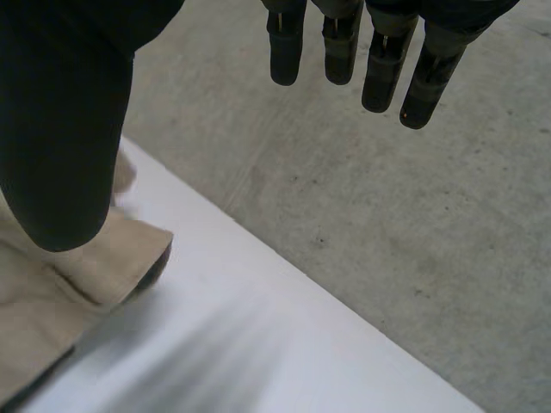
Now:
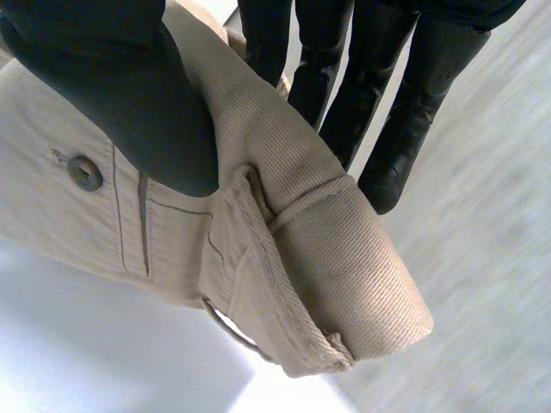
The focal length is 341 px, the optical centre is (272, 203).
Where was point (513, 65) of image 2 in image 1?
out of view
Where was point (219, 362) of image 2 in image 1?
[191, 255]
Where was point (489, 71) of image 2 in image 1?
out of view
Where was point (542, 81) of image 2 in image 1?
out of view
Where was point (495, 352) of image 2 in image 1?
[412, 197]
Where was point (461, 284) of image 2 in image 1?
[380, 150]
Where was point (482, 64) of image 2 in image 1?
out of view
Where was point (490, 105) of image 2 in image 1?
out of view
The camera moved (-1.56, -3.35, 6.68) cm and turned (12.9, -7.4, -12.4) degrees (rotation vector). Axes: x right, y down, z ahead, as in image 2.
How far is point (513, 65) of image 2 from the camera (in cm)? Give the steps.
In image 1: out of view, so can't triangulate
Depth by eye ≈ 54.9 cm
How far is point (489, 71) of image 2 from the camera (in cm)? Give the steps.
In image 1: out of view, so can't triangulate
Depth by eye ≈ 56.3 cm
